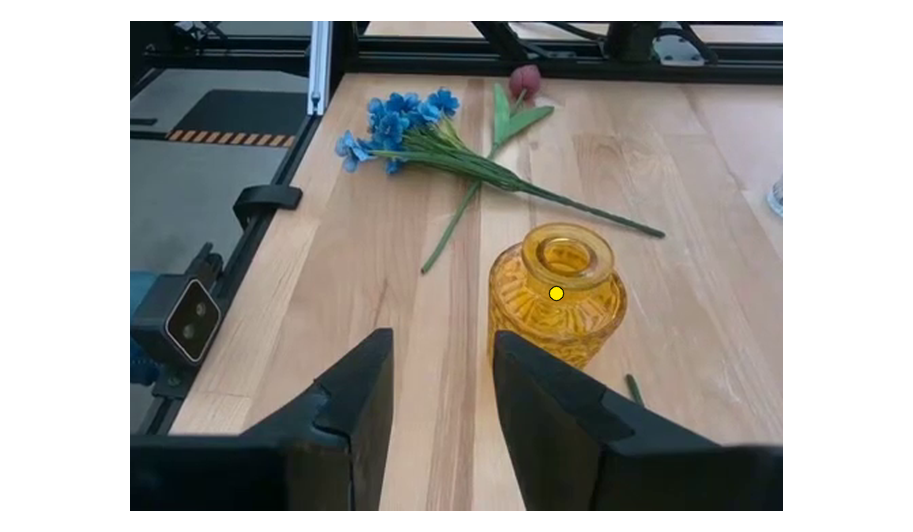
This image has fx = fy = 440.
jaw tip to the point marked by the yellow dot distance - 12 cm
